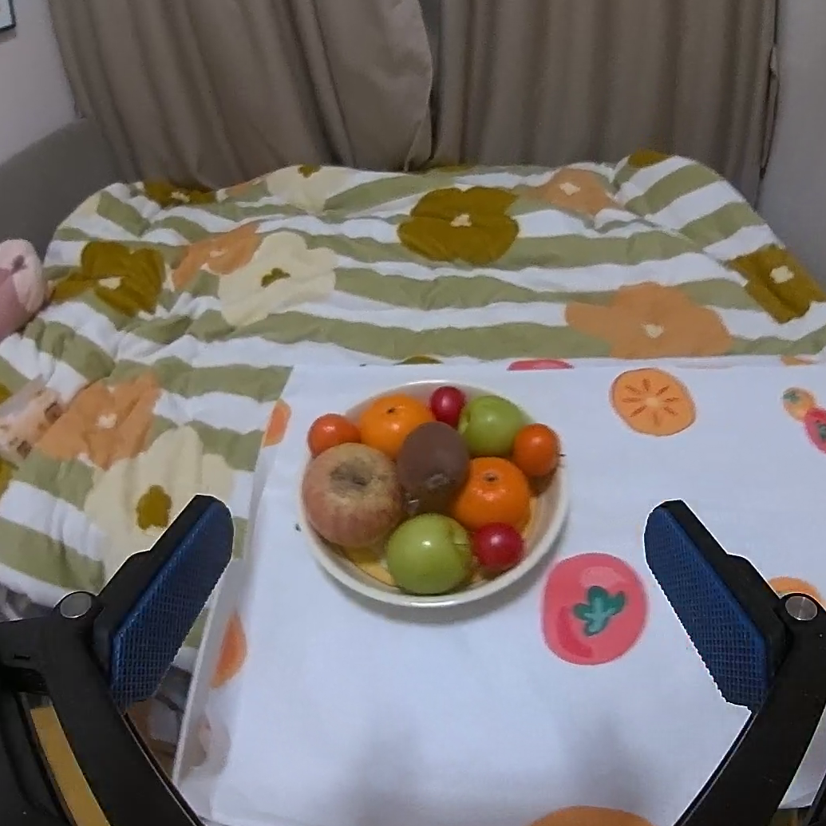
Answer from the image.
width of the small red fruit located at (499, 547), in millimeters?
31 millimeters
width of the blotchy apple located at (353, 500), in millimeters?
65 millimeters
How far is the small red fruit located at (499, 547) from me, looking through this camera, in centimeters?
29.1 centimeters
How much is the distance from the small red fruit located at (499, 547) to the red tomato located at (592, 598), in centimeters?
8.3 centimeters
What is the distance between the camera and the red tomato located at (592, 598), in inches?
11.8 inches
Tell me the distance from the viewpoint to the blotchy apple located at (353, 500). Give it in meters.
0.298 meters
